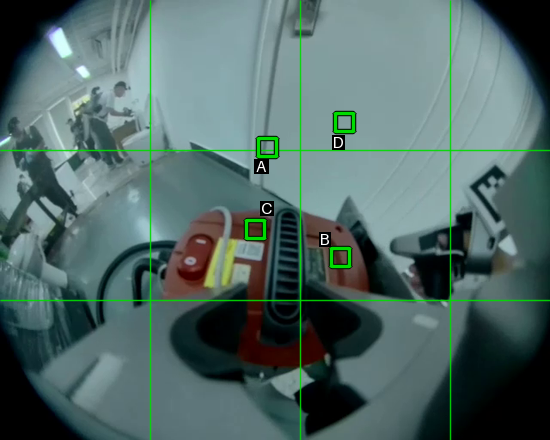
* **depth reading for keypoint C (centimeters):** 16.1
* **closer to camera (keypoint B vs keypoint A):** keypoint B
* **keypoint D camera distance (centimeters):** 36.0
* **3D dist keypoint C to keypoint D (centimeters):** 48.5
